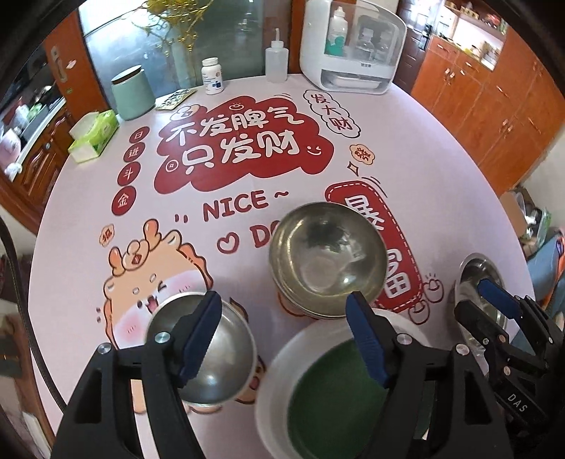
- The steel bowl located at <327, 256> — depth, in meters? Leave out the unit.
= 0.238
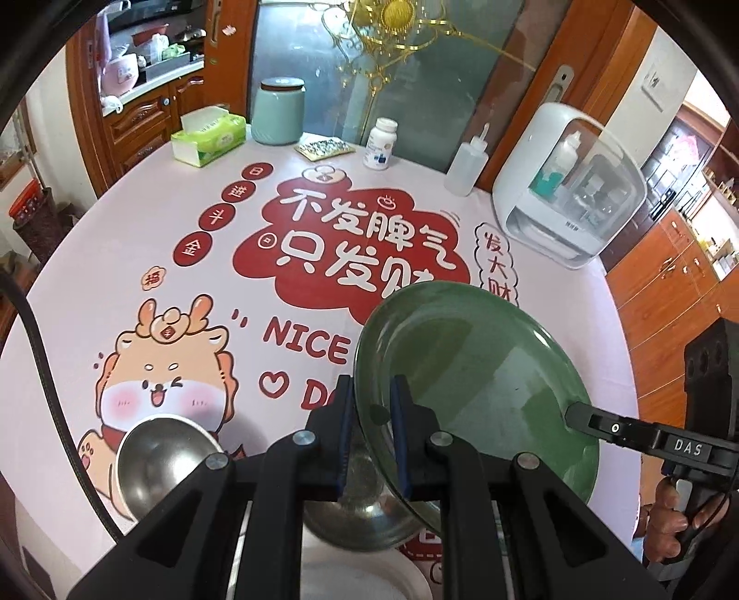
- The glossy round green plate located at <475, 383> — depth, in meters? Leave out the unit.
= 0.169
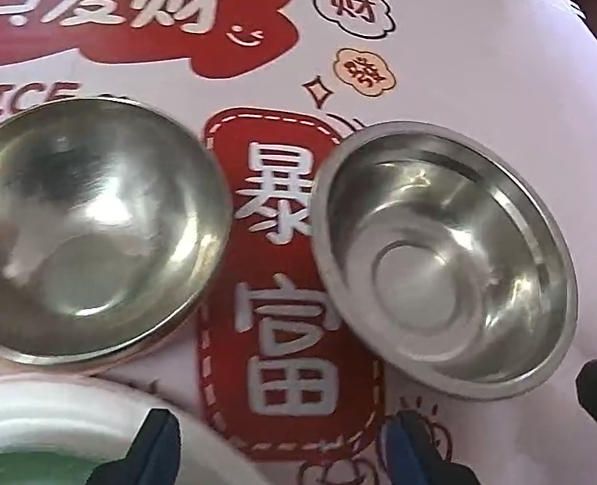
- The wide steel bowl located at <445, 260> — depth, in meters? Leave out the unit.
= 0.279
